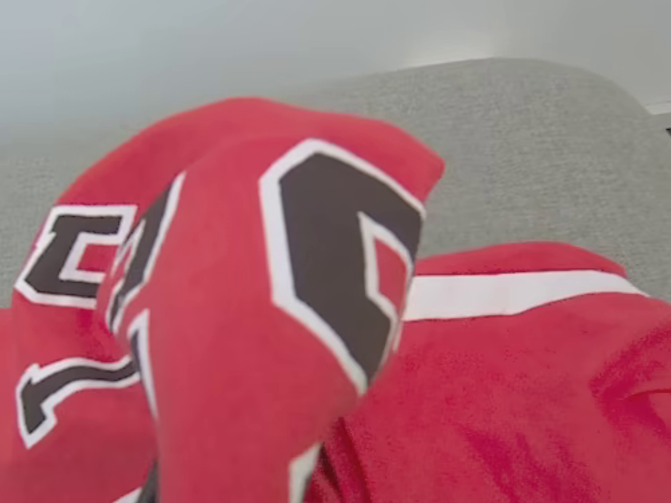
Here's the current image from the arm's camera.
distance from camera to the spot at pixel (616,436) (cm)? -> 21.5 cm
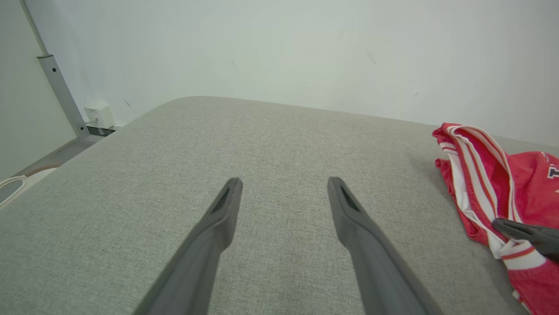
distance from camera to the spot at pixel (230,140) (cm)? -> 31.3 cm
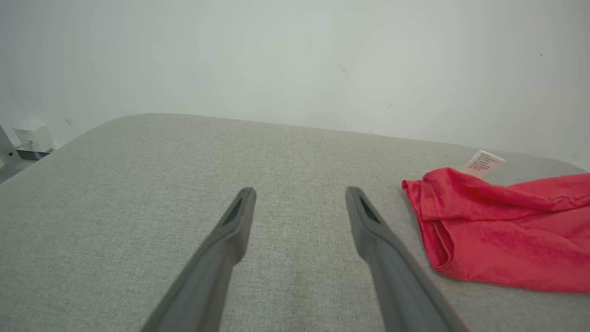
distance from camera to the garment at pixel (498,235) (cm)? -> 21.0 cm
